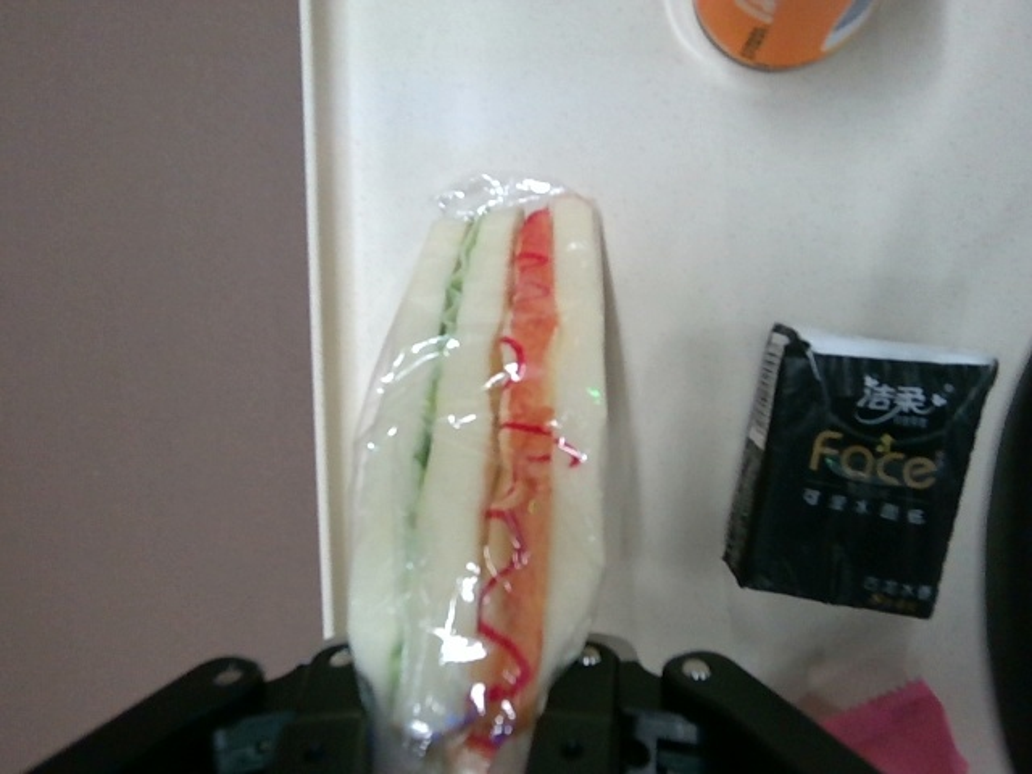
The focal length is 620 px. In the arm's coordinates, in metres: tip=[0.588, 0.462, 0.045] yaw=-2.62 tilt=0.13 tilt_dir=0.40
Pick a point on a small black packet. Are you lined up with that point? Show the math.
Small black packet: at (857, 471)
Going straight down, the gripper lands at: (484, 601)
Gap right in the image ≈ 0.094 m
Gap up in the image ≈ 0.030 m
Image right, in the arm's axes = (cos(yaw), sin(yaw)) = (cos(-2.62), sin(-2.62)) = (-0.867, -0.498)
Image up, in the arm's axes = (-sin(yaw), cos(yaw)) = (0.498, -0.867)
Move = gap right × image right + gap up × image up = 0.094 × (-0.867, -0.498) + 0.030 × (0.498, -0.867) = (-0.067, -0.073) m
Target = tip + move = (0.588, 0.462) + (-0.067, -0.073) = (0.521, 0.389) m
Length of the move = √((-0.067)² + (-0.073)²) = 0.099 m
Lined up (within 0.02 m)? 0.099 ≥ 0.02, so no
